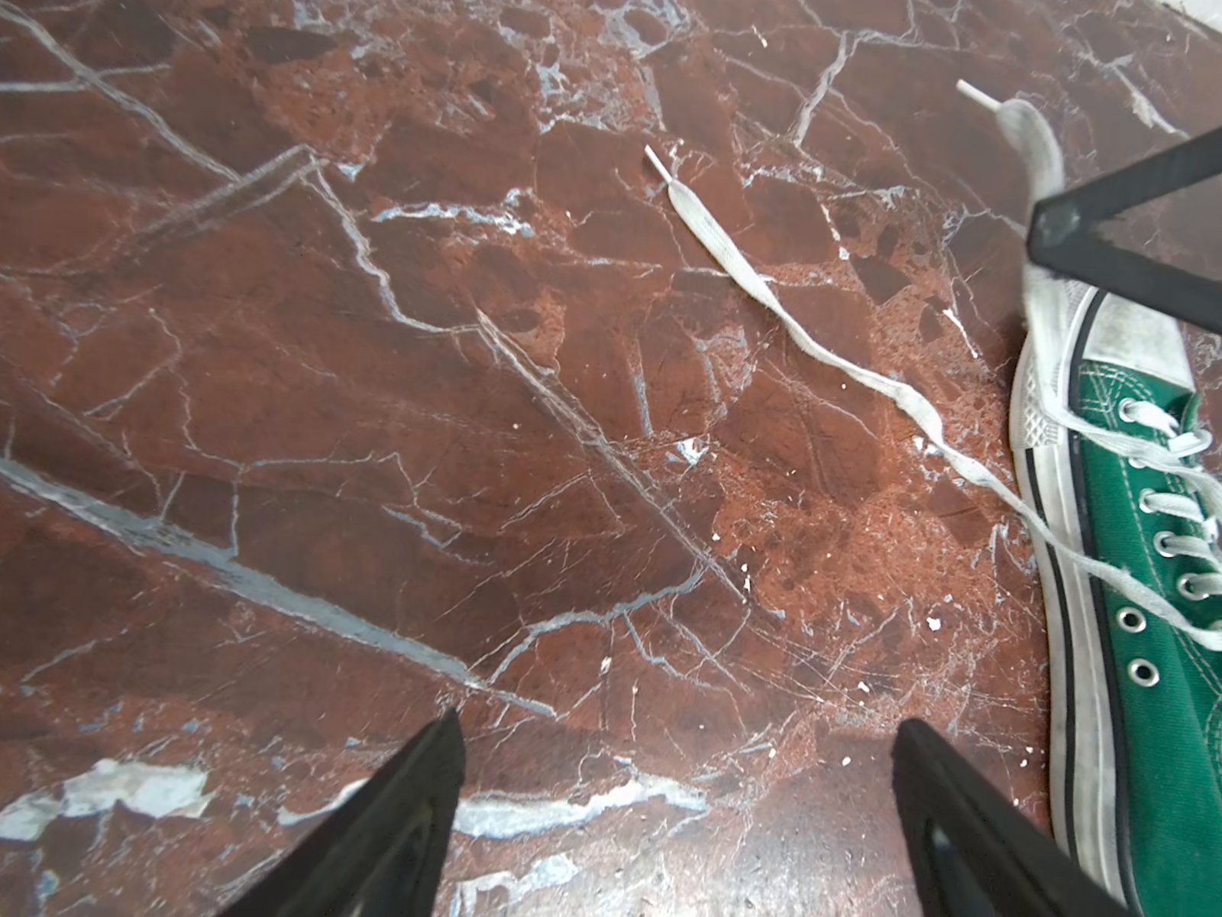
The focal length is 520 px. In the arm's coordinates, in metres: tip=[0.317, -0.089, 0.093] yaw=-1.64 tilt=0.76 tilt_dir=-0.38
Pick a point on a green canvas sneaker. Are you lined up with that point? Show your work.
Green canvas sneaker: pixel (1159, 670)
Where the gripper would land, going straight down: (597, 683)
Gap right in the picture ~ 0.199 m
Gap up in the picture ~ 0.001 m
Picture right, in the arm's axes = (cos(yaw), sin(yaw)) = (cos(-1.64), sin(-1.64)) = (-0.069, -0.998)
Picture up, in the arm's axes = (-sin(yaw), cos(yaw)) = (0.998, -0.069)
Move = gap right * picture right + gap up * picture up = 0.199 * (-0.069, -0.998) + 0.001 * (0.998, -0.069) = (-0.013, -0.199) m
Goal = tip + move = (0.317, -0.089) + (-0.013, -0.199) = (0.304, -0.288) m
Distance to move = sqrt((-0.013)**2 + (-0.199)**2) = 0.199 m
Lined up (within 0.02 m)? 0.199 >= 0.02, so no
